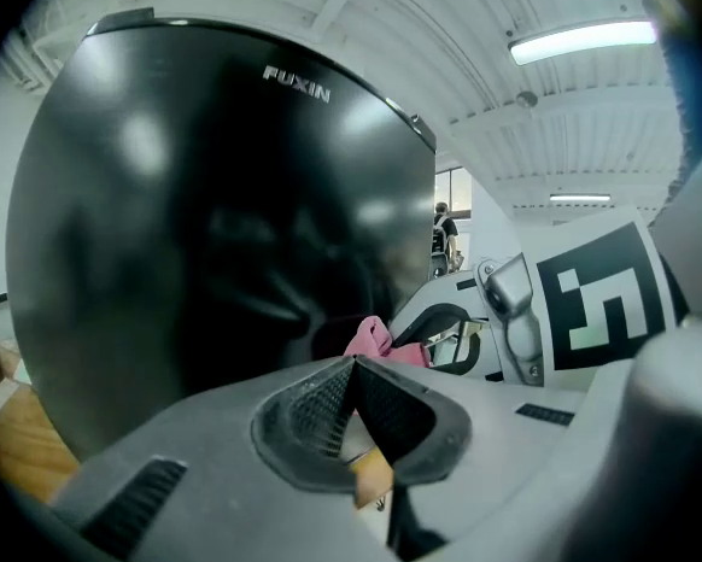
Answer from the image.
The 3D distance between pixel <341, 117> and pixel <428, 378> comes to nineteen centimetres.
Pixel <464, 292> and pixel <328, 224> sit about twelve centimetres from each other.
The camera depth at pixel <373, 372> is nine centimetres.
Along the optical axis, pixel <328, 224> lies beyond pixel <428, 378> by five centimetres.
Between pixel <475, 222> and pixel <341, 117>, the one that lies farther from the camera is pixel <475, 222>.
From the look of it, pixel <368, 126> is thirteen centimetres from the camera.
